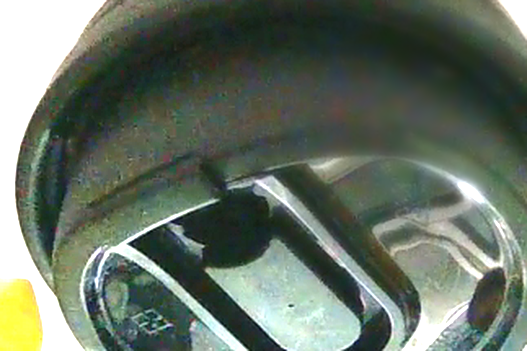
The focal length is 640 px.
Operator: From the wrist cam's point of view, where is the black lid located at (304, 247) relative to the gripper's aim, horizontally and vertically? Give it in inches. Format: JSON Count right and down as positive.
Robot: {"right_in": 0.0, "down_in": -0.6}
